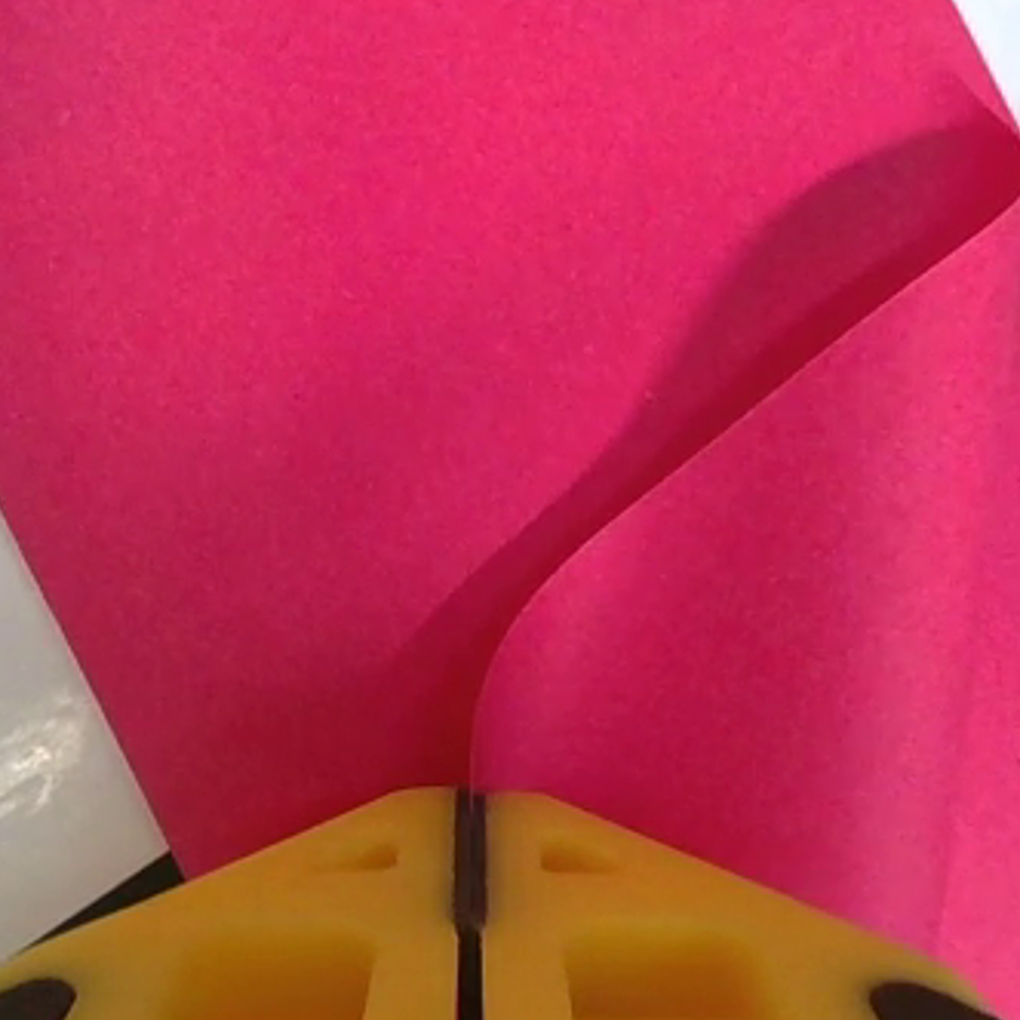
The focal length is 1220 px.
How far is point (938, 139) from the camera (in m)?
0.111
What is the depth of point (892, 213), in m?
0.109
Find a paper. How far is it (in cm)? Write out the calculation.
Position in the image: (465, 231)
Opposite edges: (68, 632), (1019, 150)
Apparent size = sqrt((1019 - 68)^2 + (632 - 150)^2) = 1066 px
Physical size: about 9.4 cm
Depth = focal length * physical size / apparent size = 1220 * 9.4 / 1066 = 10.8 cm
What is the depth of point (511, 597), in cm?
9.9
